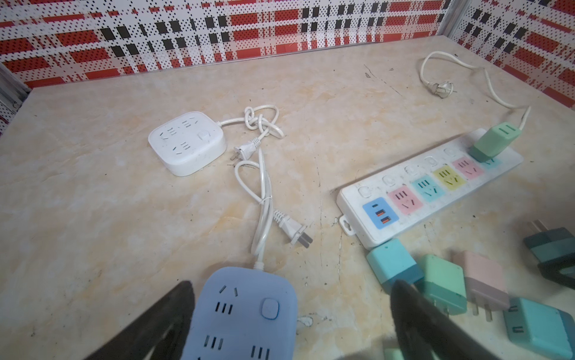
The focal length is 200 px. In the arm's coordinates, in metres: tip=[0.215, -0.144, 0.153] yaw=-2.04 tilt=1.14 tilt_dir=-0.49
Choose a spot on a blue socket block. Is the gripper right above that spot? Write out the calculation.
Blue socket block: pixel (246, 311)
Going straight down, the gripper lands at: (287, 320)
Gap right in the picture: about -0.039 m
Gap up in the picture: about 0.006 m
Picture right, in the arm's axes = (cos(yaw), sin(yaw)) = (cos(-2.04), sin(-2.04)) = (-0.452, -0.892)
Picture up, in the arm's axes = (-sin(yaw), cos(yaw)) = (0.892, -0.452)
Move = gap right * picture right + gap up * picture up = -0.039 * (-0.452, -0.892) + 0.006 * (0.892, -0.452) = (0.023, 0.032) m
Goal = tip + move = (0.215, -0.144) + (0.023, 0.032) = (0.238, -0.112) m
Distance to move = sqrt(0.023^2 + 0.032^2) = 0.039 m
Lined up (within 0.02 m)? 0.039 >= 0.02, so no
